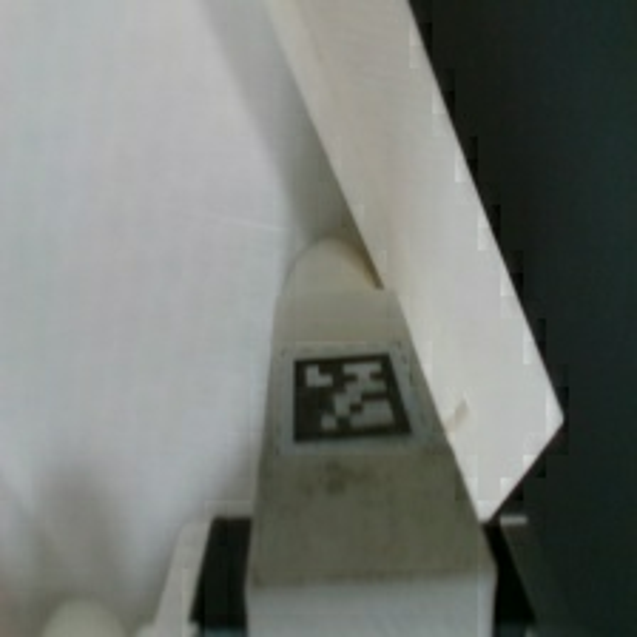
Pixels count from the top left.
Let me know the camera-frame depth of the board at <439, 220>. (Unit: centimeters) around 11.6 cm
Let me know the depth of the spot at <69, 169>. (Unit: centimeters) around 13.6 cm
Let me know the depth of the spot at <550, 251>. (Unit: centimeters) around 14.6 cm
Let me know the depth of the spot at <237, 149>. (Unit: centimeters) around 13.6 cm
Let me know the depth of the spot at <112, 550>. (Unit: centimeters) around 15.9 cm
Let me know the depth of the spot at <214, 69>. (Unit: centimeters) around 13.2 cm
